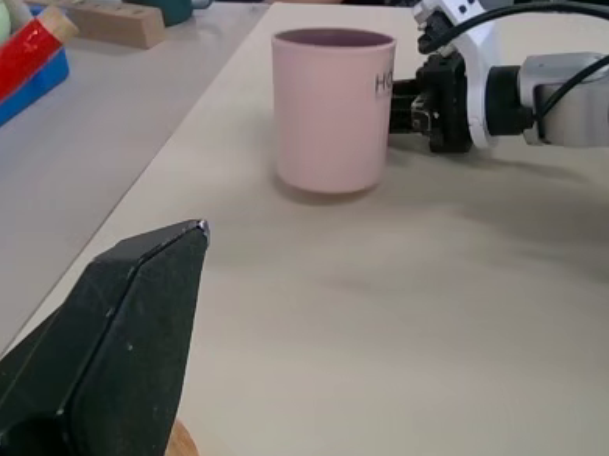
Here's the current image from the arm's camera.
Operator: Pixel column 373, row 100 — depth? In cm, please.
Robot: 38.2
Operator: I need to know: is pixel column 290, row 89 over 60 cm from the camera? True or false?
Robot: False.
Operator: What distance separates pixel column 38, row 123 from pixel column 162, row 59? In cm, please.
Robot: 15.9
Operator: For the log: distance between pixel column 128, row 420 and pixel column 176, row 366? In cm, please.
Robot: 1.6
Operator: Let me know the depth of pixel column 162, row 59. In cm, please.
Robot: 66.8
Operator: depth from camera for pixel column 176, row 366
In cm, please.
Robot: 8.9
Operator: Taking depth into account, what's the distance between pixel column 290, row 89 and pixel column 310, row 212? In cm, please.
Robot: 8.5
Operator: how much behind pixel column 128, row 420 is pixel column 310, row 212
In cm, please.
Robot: 34.5
